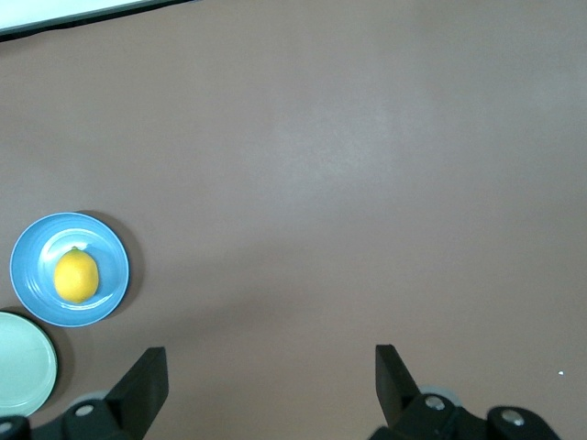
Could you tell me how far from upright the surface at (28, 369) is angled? 85°
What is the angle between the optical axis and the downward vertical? 4°
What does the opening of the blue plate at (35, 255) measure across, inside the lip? 182 millimeters
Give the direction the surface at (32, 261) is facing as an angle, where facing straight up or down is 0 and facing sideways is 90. 18°
